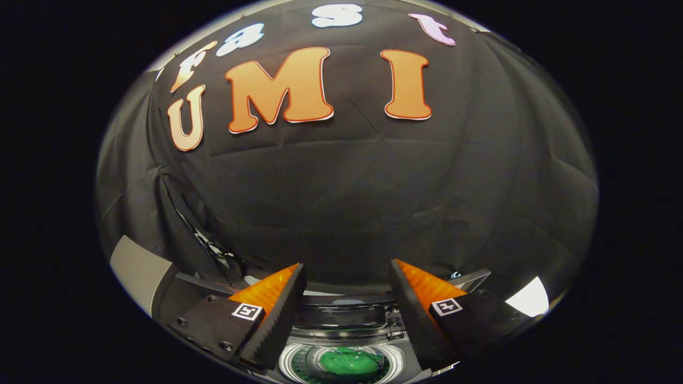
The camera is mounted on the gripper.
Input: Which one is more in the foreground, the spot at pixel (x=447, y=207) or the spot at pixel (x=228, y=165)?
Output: The spot at pixel (x=228, y=165)
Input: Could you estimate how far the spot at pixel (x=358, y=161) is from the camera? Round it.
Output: 56 centimeters
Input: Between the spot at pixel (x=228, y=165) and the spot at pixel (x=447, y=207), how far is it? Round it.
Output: 92 centimeters
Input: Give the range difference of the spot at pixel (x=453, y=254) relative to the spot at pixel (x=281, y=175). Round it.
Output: 22 centimeters
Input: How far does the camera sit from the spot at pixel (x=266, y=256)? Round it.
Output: 88 centimeters
